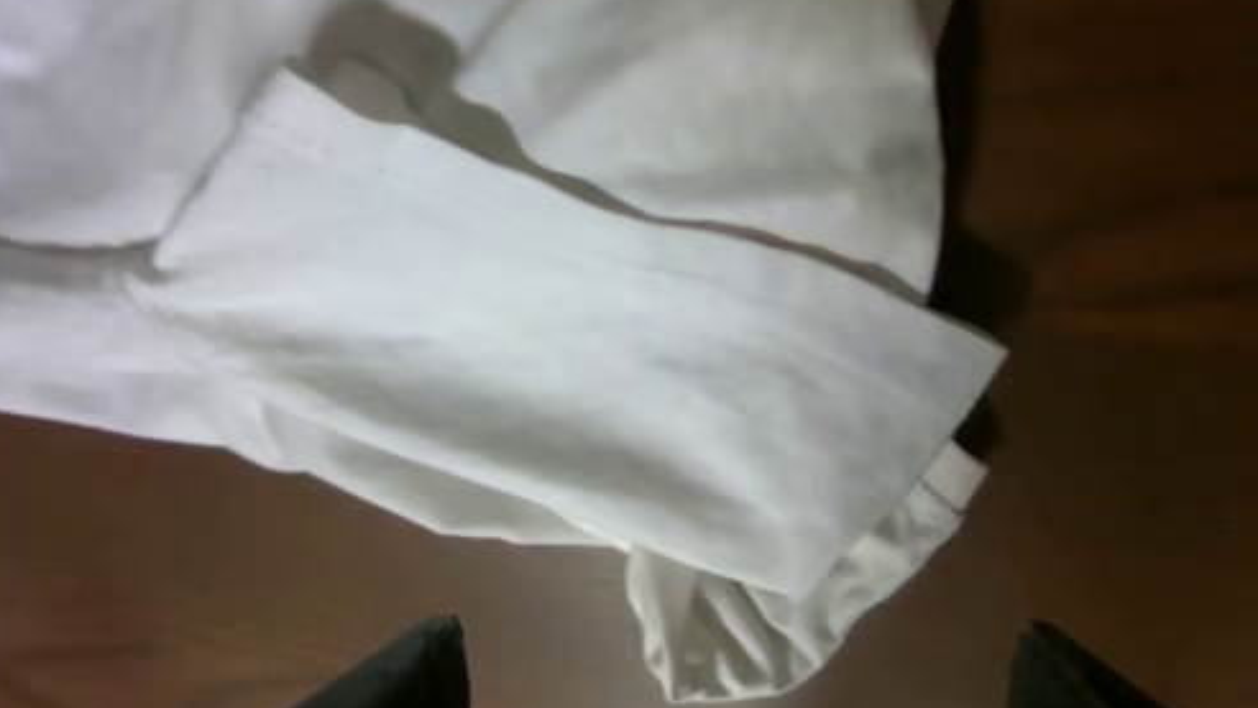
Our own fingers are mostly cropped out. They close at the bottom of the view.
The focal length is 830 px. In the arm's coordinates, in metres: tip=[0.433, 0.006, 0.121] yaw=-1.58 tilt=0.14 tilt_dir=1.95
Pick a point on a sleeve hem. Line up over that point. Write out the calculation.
Sleeve hem: at (717, 254)
Spot straight below the gripper: (805, 296)
Offset right in the image ≈ -0.021 m
Offset up in the image ≈ 0.010 m
Image right, in the arm's axes = (cos(yaw), sin(yaw)) = (cos(-1.58), sin(-1.58)) = (-0.009, -1.000)
Image up, in the arm's axes = (-sin(yaw), cos(yaw)) = (1.000, -0.009)
Move = offset right · image right + offset up · image up = -0.021 · (-0.009, -1.000) + 0.010 · (1.000, -0.009) = (0.010, 0.021) m
New position = tip + move = (0.433, 0.006) + (0.010, 0.021) = (0.443, 0.027) m
Distance to move = √(0.010² + 0.021²) = 0.023 m
Already lined up (within 0.02 m)? 0.023 ≥ 0.02, so no
